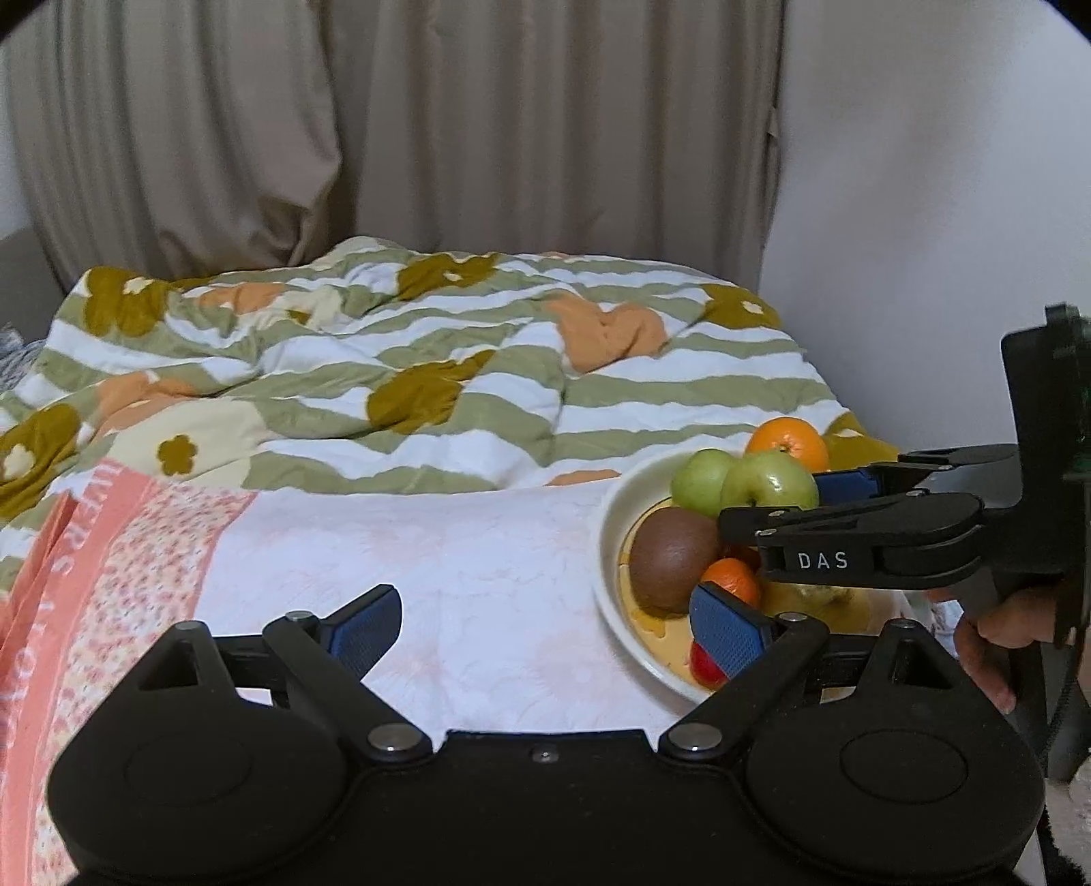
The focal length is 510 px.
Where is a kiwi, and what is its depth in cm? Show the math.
Pixel: (676, 542)
Opposite edges: (654, 612), (688, 510)
Span in pixels = √((688 − 654)² + (612 − 510)²) = 108 px
Physical span ≈ 6.1 cm
Depth = focal length × physical span ÷ span in pixels = 510 × 6.1 ÷ 108 = 28.8 cm
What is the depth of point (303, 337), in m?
0.791
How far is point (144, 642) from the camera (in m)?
0.243
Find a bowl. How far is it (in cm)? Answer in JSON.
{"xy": [646, 490], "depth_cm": 33.3}
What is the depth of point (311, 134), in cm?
89.7
